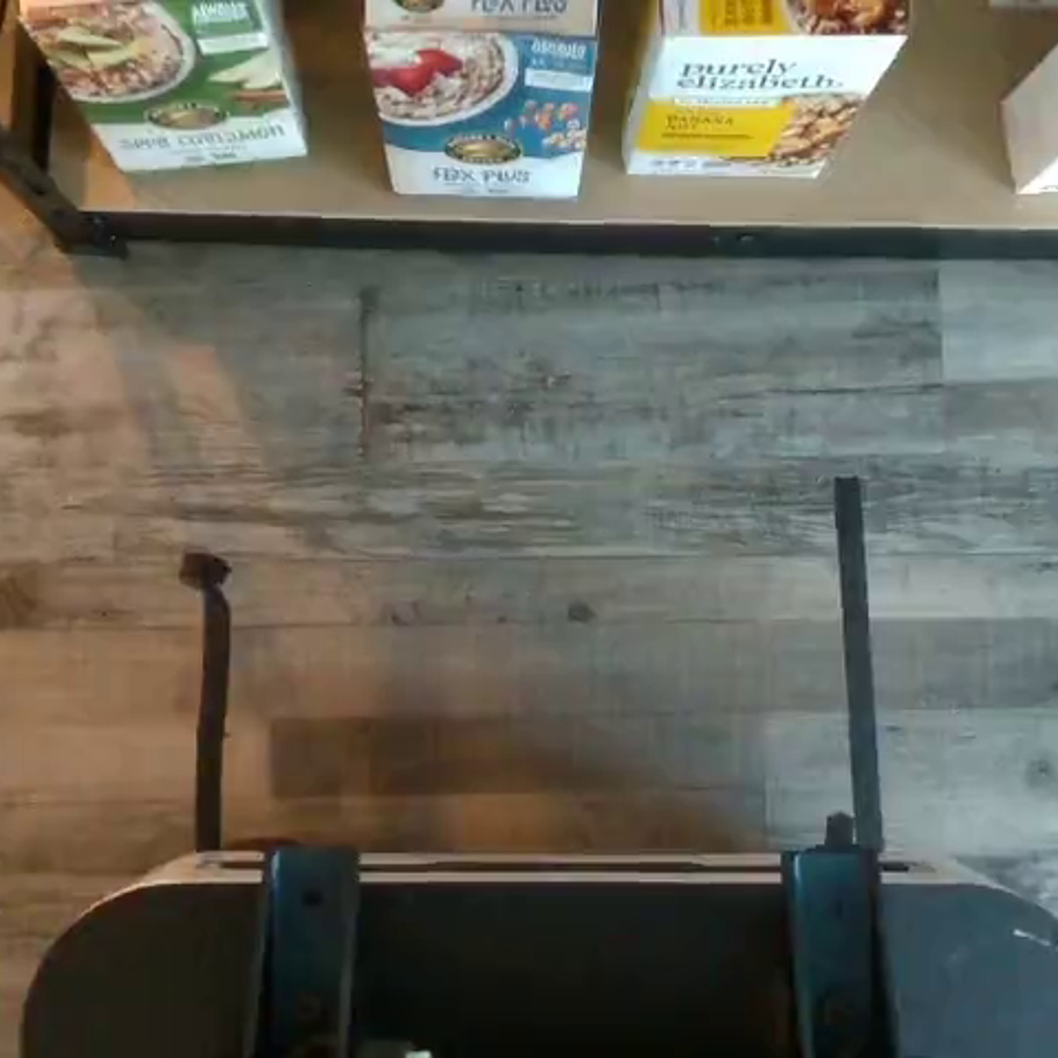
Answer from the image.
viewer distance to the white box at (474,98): 76.1 centimeters
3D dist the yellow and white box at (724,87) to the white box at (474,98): 14.2 centimeters
